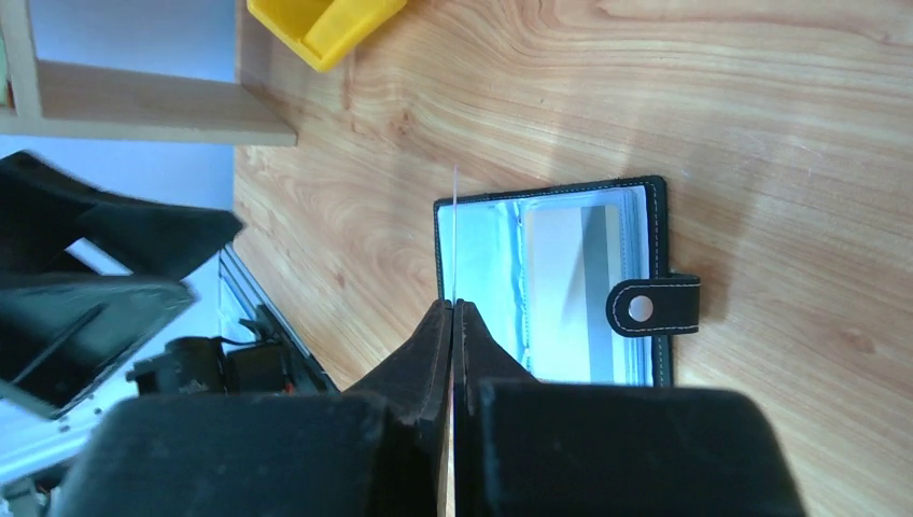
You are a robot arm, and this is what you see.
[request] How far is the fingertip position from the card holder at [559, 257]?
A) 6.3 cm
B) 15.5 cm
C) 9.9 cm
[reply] C)
